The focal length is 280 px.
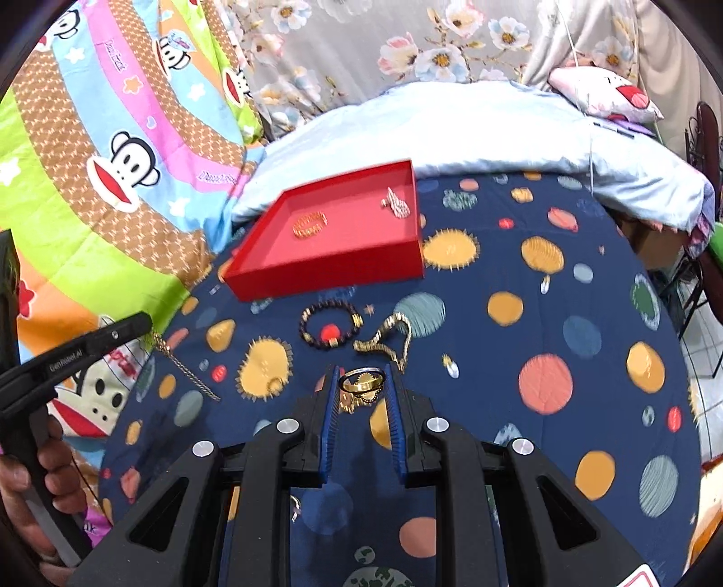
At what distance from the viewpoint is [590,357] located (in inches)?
6.68

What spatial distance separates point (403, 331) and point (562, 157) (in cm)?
42.3

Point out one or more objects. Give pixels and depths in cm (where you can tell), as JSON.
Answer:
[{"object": "pale blue blanket", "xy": [475, 136], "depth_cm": 47.2}, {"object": "white cushion", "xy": [606, 95]}, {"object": "bright quilt", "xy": [104, 149]}]

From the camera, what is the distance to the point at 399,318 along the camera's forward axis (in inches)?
9.60

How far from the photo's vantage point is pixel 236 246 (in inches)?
19.36

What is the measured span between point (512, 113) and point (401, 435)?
88.6cm

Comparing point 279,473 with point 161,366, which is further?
point 161,366

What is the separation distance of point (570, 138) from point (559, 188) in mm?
216

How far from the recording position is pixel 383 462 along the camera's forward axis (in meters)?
0.175

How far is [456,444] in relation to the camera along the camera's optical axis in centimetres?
6.6

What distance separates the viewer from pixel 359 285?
303mm

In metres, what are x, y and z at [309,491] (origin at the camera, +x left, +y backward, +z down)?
(0.040, -0.171, 0.139)

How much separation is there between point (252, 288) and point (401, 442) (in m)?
0.301

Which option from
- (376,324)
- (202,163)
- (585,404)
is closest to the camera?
(585,404)

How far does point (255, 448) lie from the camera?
0.208 ft

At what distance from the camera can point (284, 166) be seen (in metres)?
0.624

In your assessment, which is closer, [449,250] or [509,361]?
[509,361]

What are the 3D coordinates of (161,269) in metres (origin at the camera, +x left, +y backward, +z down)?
(0.371, -0.414, -0.063)
